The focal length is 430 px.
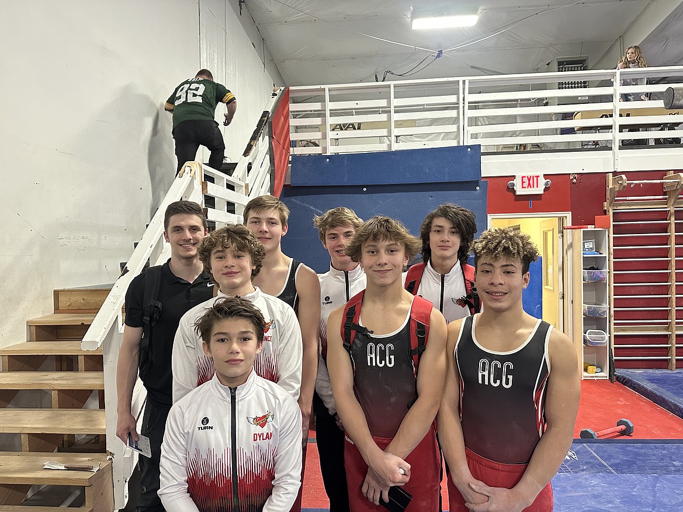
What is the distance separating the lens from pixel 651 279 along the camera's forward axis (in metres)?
6.62

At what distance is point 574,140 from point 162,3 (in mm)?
5854

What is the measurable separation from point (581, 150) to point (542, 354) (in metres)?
6.01

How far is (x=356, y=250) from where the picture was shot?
5.99ft

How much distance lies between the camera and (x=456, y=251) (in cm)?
216

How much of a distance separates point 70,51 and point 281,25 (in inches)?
254

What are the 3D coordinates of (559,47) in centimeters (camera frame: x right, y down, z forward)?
(528, -505, 1042)

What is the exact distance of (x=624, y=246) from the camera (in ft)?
21.8

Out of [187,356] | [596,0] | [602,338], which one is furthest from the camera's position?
[596,0]

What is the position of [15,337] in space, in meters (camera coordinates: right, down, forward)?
(-2.34, 0.59, 3.09)

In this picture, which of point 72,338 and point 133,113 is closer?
point 72,338

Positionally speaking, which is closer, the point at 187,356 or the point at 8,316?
the point at 187,356

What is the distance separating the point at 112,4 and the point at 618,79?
21.6 feet

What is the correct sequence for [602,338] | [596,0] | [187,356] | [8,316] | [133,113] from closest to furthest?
[187,356] → [8,316] → [133,113] → [602,338] → [596,0]

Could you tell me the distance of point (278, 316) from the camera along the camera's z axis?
174cm

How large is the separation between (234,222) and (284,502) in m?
3.07

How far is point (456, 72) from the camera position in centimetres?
1162

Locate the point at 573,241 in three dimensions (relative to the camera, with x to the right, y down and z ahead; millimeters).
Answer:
(3386, -204, 6275)

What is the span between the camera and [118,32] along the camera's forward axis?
454cm

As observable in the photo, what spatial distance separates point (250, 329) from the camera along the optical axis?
1532 mm

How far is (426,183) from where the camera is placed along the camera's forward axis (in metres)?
5.53

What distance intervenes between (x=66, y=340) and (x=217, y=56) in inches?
221
